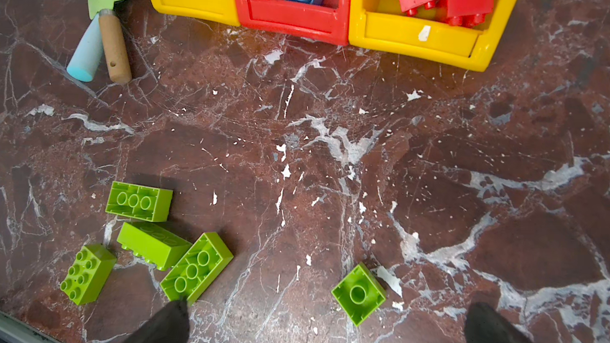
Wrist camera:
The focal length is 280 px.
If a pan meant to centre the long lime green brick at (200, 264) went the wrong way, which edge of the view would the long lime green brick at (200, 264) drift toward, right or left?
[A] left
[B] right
A
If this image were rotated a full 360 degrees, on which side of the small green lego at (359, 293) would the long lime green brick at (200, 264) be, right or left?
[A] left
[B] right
A
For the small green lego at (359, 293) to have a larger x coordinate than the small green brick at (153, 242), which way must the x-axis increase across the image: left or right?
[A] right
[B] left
A
